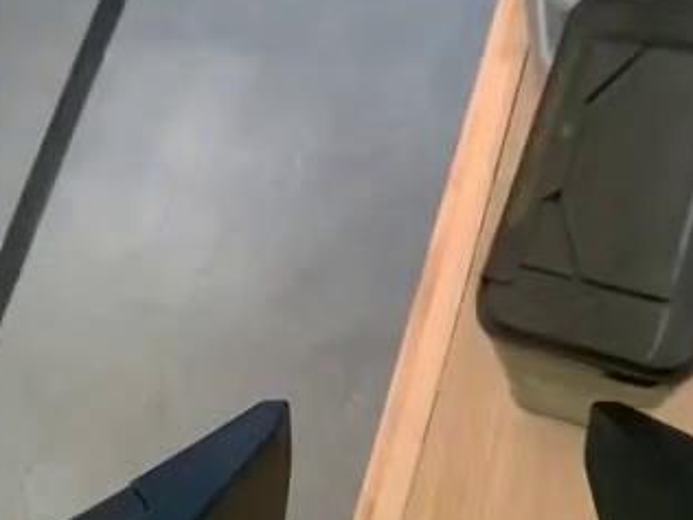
In this photo, of the point at x=362, y=266 and the dark tin at pixel x=619, y=178, the more distant one is the point at x=362, y=266.
The additional distance from the camera to the point at x=419, y=167, beyond the point at x=433, y=512, is 1.11 m.
The distance from the point at x=389, y=84 to the dark tin at pixel x=619, y=178 is 1.30 m.
The camera is separated from the point at x=389, y=84 by 1.36 m.
In camera coordinates, the point at x=82, y=238 has a depth of 1.42 m.
The distance from the point at x=419, y=167 to the point at x=154, y=297 is 0.55 m.
From the lens, the point at x=80, y=485 is about 1.24 m away.
